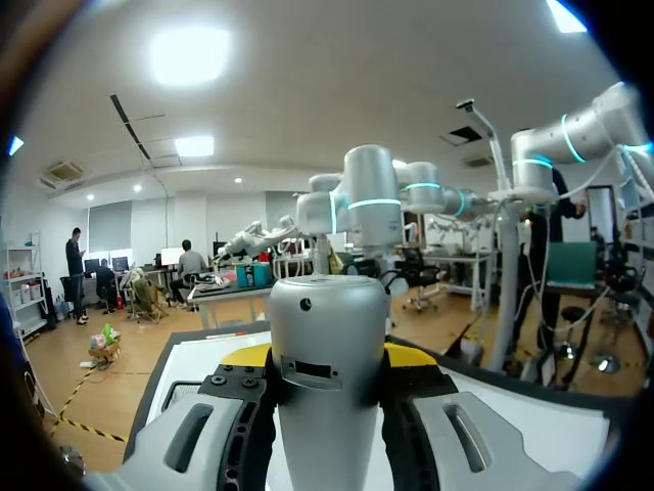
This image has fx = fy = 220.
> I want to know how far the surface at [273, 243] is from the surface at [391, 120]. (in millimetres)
about 2232 mm
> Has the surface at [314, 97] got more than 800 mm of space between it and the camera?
yes
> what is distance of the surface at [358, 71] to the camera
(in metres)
about 1.485 m
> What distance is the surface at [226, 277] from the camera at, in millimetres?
about 1701 mm
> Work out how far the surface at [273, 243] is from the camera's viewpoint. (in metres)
about 1.661 m
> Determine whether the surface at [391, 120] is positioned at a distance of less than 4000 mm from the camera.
yes
